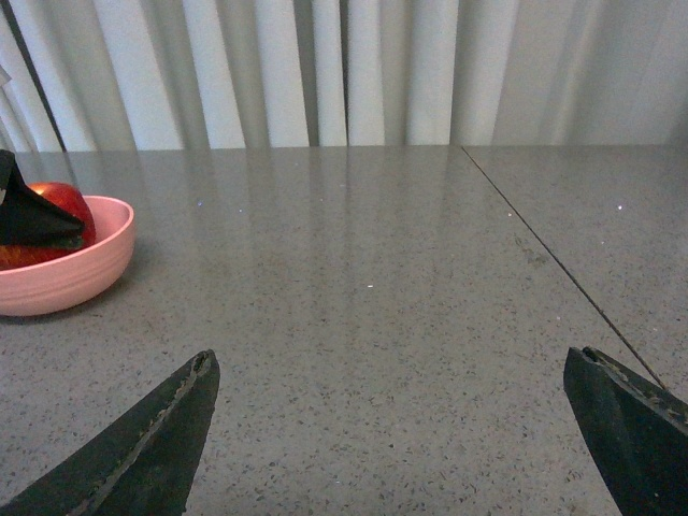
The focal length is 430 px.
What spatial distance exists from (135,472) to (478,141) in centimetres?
75.2

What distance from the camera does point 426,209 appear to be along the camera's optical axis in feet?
1.598

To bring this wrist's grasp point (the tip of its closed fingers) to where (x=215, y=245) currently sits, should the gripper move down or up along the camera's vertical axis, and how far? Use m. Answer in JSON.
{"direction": "up", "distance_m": 0.039}

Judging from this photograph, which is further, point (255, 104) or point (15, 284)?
point (255, 104)

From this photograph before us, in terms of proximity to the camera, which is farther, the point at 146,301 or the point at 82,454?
the point at 146,301

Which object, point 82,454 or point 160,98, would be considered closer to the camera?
point 82,454

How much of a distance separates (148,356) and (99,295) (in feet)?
0.312

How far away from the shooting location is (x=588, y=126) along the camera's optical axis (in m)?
0.733

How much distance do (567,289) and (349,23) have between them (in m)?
0.506

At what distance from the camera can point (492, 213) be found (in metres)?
0.476

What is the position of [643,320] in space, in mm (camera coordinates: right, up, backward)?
(216, -42, -306)

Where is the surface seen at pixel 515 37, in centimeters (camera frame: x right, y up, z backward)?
(26.3, 34.9, -65.4)

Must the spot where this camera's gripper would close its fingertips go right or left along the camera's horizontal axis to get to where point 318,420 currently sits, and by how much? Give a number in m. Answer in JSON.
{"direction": "left", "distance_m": 0.022}

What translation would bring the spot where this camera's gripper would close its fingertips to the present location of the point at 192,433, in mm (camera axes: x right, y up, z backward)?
(-38, -12, 15)

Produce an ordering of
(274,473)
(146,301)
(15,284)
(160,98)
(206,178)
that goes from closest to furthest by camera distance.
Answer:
(274,473), (15,284), (146,301), (206,178), (160,98)

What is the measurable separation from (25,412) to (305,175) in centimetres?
43.0

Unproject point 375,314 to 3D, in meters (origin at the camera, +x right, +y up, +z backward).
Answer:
(0.023, -0.037, -0.313)

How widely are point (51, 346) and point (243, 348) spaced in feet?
0.425

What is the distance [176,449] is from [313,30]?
0.692 meters

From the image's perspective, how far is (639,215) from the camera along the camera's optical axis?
1.532 ft

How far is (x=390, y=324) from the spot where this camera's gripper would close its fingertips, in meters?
0.205

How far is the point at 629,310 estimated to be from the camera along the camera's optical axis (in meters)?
0.318

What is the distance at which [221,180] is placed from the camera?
0.587 metres

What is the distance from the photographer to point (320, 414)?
235 mm

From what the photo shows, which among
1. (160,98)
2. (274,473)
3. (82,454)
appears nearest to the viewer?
(82,454)

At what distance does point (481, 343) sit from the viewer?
28.6cm

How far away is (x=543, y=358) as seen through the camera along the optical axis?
27.2 centimetres
